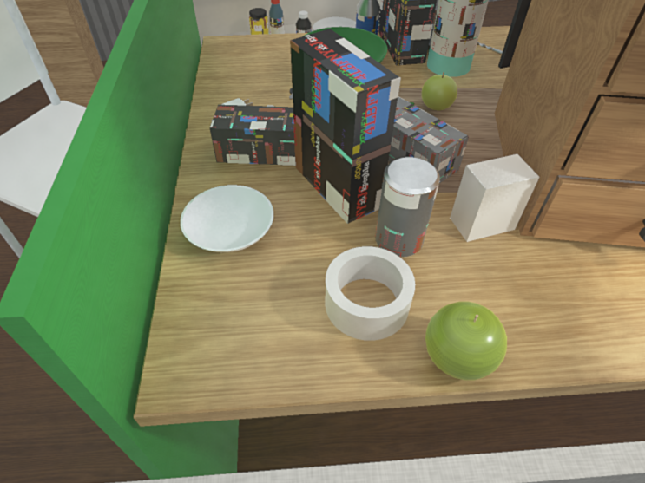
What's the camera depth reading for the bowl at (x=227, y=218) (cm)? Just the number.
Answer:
66.7
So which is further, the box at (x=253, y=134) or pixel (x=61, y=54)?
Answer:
pixel (x=61, y=54)
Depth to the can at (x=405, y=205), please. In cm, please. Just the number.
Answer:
55.3
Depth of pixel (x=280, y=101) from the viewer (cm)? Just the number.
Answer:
87.8
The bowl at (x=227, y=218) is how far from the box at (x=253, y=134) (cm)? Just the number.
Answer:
14.2
